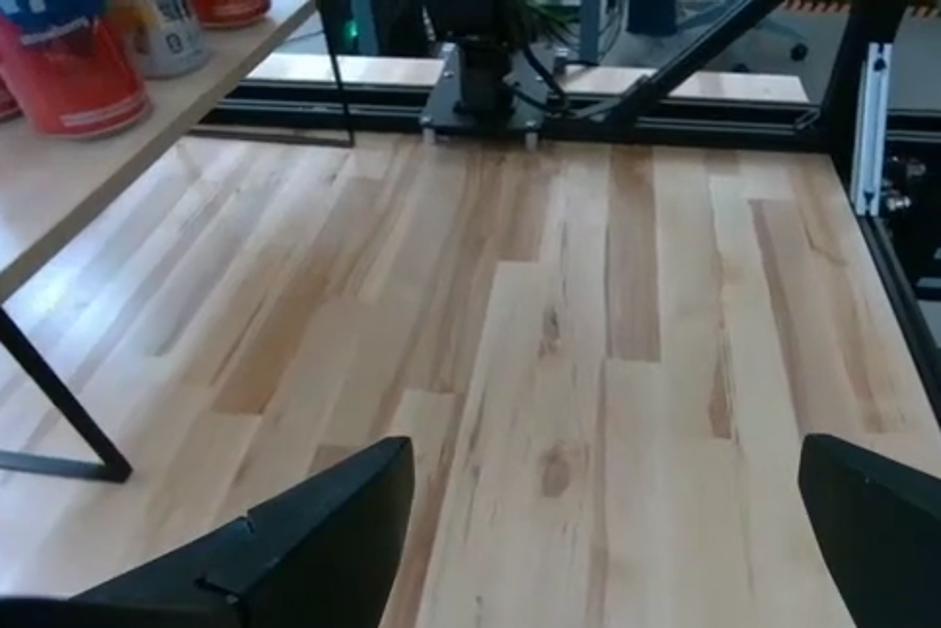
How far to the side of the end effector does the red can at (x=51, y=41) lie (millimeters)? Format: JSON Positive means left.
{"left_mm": 279}
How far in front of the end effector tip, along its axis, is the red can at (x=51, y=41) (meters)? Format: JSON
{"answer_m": 0.272}
